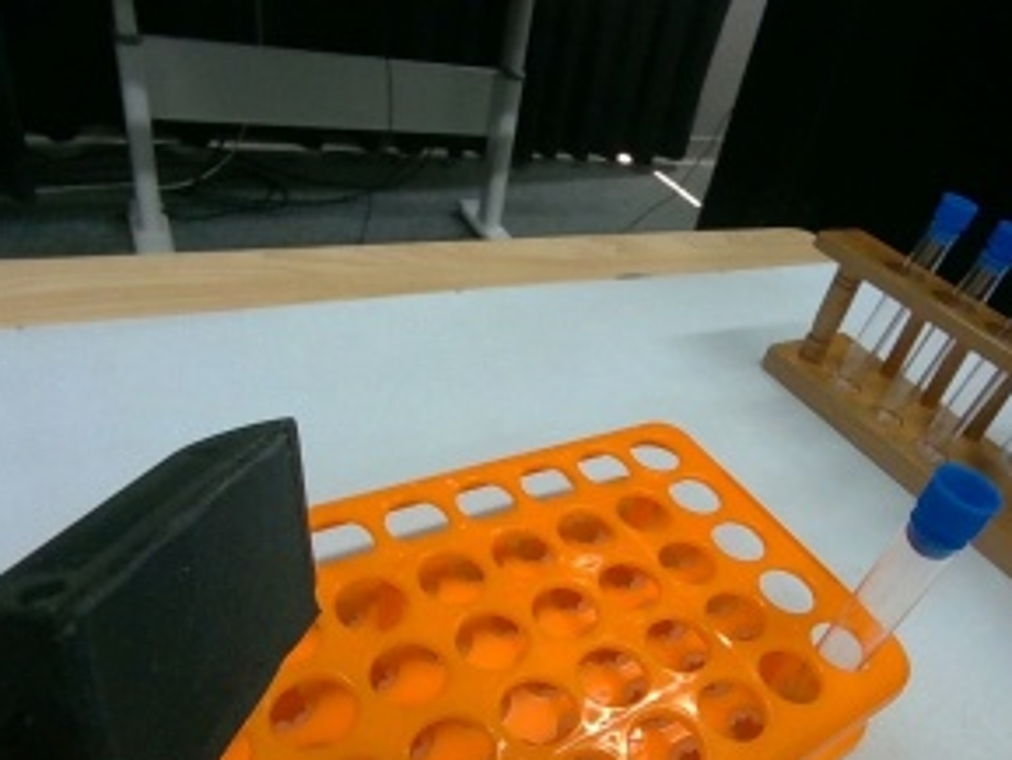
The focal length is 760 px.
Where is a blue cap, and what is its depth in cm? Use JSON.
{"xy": [957, 506], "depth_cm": 17.1}
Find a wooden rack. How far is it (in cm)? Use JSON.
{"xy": [803, 362], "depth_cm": 42.6}
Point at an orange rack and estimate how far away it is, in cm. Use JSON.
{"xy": [555, 677], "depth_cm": 18.8}
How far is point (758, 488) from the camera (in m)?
0.350
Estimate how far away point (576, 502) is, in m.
0.240
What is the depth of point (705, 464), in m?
0.272
